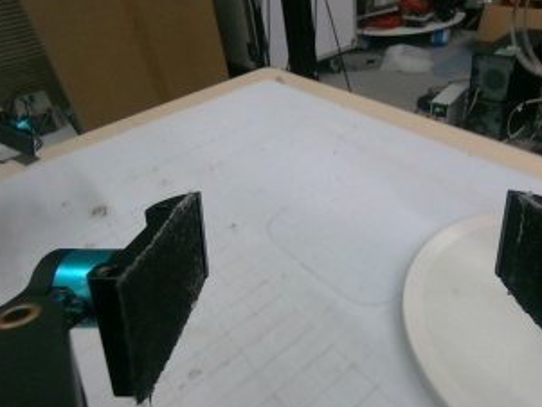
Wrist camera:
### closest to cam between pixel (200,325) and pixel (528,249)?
pixel (528,249)

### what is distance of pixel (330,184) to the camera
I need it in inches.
15.8

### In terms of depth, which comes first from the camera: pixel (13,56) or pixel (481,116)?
pixel (481,116)

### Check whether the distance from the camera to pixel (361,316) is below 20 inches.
Yes

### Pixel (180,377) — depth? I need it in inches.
10.3

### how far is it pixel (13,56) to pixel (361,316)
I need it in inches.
99.8

